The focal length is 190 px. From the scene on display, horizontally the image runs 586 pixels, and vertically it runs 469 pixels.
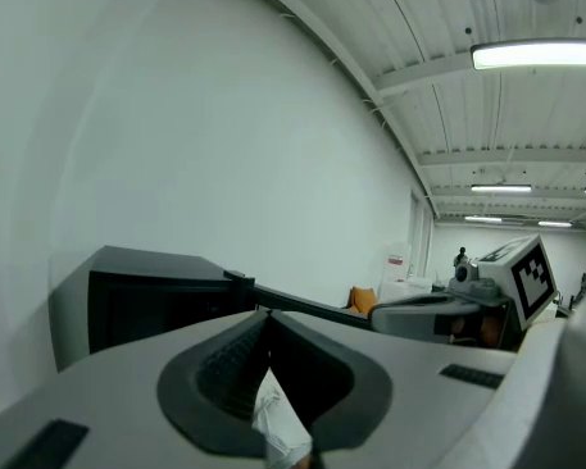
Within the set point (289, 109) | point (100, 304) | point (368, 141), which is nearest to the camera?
point (100, 304)

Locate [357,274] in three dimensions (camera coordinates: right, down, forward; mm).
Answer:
(620, 391, 1859)

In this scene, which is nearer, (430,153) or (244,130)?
(244,130)

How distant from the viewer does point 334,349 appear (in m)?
0.070

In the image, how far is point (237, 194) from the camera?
865mm

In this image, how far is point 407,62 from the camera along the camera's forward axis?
1.339 m

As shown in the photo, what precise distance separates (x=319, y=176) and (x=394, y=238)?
1.863 m

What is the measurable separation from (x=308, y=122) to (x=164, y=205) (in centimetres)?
102.8

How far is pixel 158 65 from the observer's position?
19.62 inches

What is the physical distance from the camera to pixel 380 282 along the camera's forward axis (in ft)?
7.772

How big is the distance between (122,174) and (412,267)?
4.967 m

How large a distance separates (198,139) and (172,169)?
17.7 centimetres

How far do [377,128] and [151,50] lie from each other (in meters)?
2.290

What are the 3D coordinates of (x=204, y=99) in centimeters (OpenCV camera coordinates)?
(-37.5, -59.5, 67.6)

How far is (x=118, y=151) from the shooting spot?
1.565 feet

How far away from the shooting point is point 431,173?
350.5 centimetres

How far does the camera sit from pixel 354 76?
1.440 meters

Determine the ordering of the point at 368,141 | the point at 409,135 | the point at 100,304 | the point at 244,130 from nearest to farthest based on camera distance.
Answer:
1. the point at 100,304
2. the point at 244,130
3. the point at 368,141
4. the point at 409,135

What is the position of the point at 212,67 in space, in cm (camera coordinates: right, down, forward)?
(-35.6, -78.5, 66.7)

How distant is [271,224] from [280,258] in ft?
0.679

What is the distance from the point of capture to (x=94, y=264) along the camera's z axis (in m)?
0.292

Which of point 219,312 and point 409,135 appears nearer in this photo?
point 219,312
